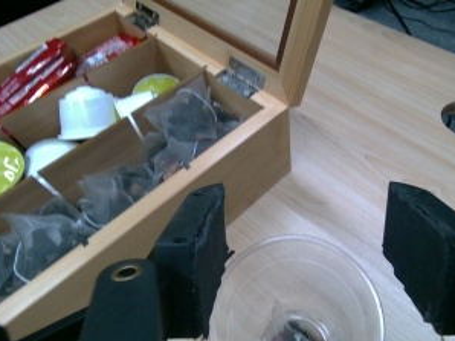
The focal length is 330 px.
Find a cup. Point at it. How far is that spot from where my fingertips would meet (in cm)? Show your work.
Where the fingertips would meet: pixel (303, 202), depth ≈ 11.2 cm
Cup: pixel (87, 112), depth ≈ 24.2 cm
Ahead = object depth - fingertip depth = 24.2 - 11.2 = 13.0 cm
Right of the fingertips ≈ -14.8 cm
Down from the fingertips ≈ -5.8 cm
Total distance = √(ahead² + right² + down²) = √(13.0² + (-14.8)² + (-5.8)²) = 20.5 cm
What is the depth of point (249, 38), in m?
0.242
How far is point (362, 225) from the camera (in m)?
0.256
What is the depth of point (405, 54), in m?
0.373
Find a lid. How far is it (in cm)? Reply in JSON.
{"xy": [257, 34], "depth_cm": 23.9}
